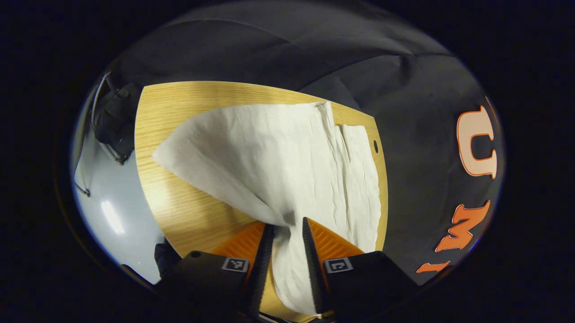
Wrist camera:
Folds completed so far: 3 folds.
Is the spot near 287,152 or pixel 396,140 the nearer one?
The spot near 287,152.
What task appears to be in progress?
The gripper appears to be handling a white cloth, possibly to fold or straighten it.
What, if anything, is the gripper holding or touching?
The gripper is holding a piece of white fabric.
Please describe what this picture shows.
A fisheye view shows a gripper with two dark and orange fingers at a white cloth spread on a light wooden surface, with dark material around it and large orange-edged letters on the right.
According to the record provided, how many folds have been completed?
3 folds
